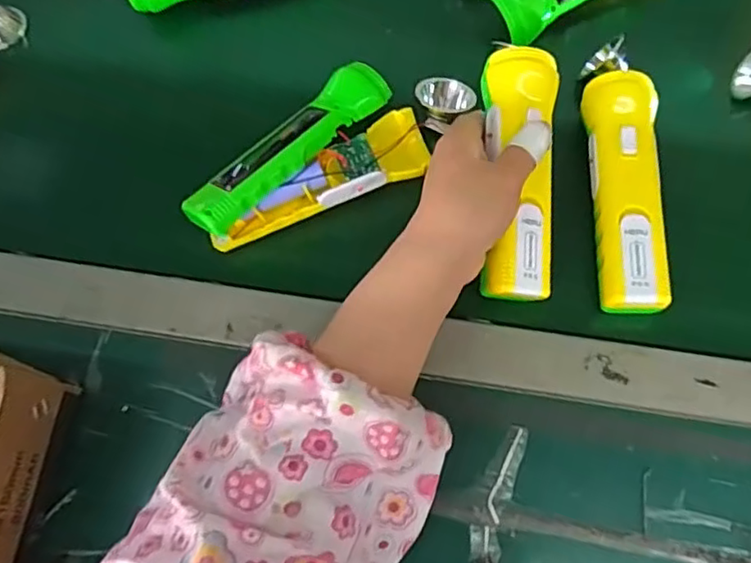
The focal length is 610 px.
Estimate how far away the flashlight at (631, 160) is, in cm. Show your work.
Edge pixels: (617, 39), (636, 314)
Real span ≈ 18.8 cm
Span in the image = √((636 − 617)² + (314 − 39)²) = 276 px
Distance = focal length × real span ÷ span in the image = 610 × 18.8 ÷ 276 = 41.6 cm
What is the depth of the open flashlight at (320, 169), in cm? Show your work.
Edge pixels: (213, 247), (392, 94)
Real span ≈ 16.3 cm
Span in the image = √((392 − 213)² + (247 − 94)²) = 235 px
Distance = focal length × real span ÷ span in the image = 610 × 16.3 ÷ 235 = 42.3 cm
